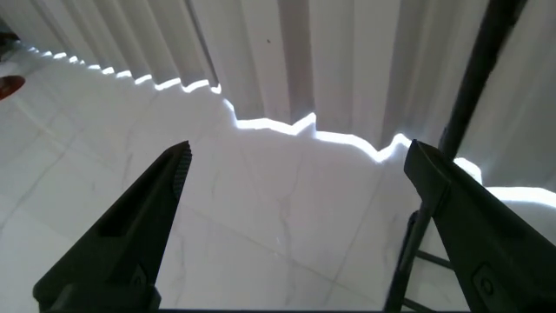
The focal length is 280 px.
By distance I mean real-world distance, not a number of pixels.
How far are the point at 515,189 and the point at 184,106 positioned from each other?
130.7 centimetres

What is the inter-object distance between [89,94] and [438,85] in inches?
68.43

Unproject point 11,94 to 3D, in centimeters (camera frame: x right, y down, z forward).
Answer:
(-168.7, -41.3, 176.6)

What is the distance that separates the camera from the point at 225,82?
1.132 meters

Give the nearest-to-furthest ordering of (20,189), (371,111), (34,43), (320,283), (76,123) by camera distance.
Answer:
(320,283), (371,111), (20,189), (76,123), (34,43)

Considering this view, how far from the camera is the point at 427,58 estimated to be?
0.756 metres

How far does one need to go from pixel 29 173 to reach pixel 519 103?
1786mm

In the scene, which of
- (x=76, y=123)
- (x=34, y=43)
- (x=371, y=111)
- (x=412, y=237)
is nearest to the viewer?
(x=412, y=237)

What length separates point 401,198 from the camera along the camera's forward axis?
86.3cm

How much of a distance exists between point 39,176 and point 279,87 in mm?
1106

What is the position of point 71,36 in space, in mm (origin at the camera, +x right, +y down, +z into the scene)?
(-1242, -748, 1679)

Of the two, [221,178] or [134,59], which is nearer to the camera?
[221,178]

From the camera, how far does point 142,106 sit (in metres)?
1.416

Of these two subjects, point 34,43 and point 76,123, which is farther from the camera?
point 34,43

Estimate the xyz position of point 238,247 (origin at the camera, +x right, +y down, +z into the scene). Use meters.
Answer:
(-0.112, 0.266, 0.840)

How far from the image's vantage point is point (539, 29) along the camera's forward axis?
0.582 metres

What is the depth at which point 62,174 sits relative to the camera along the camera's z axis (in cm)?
118.4

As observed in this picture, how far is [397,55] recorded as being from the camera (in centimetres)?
75.8

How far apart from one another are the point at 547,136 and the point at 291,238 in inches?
27.84

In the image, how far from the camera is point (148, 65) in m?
1.462

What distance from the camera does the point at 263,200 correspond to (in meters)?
0.938

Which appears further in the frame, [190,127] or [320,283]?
[190,127]

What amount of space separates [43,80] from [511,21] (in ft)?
7.786
